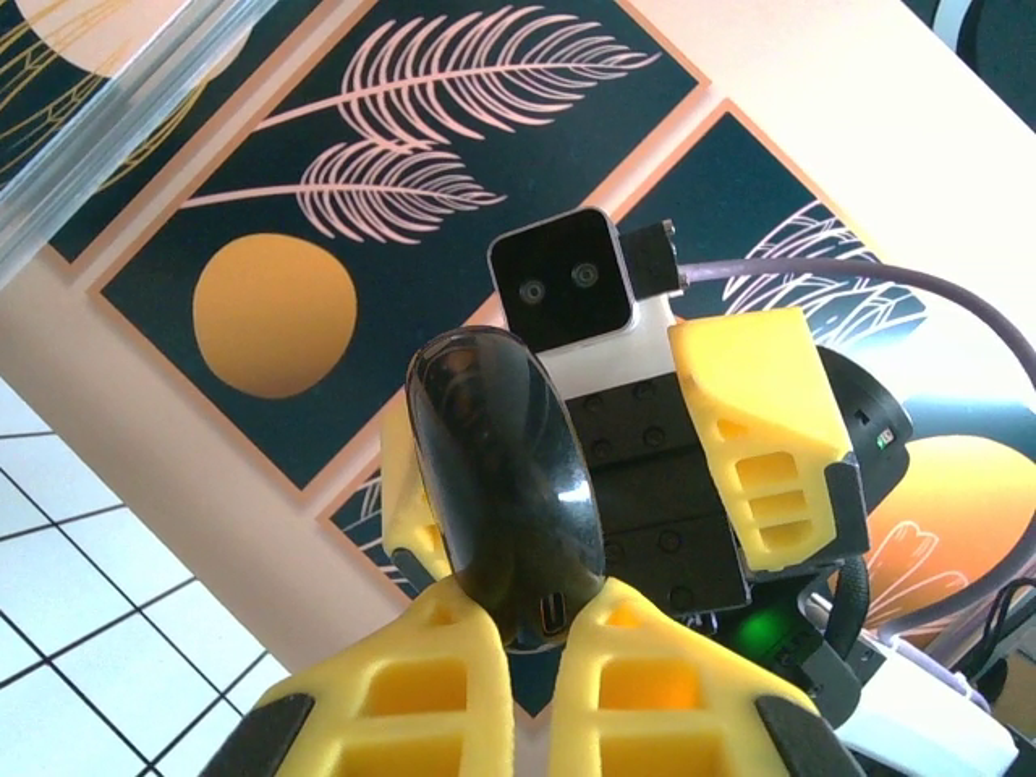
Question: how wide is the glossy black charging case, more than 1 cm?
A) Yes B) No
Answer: A

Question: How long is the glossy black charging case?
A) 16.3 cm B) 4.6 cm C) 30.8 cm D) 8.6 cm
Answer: B

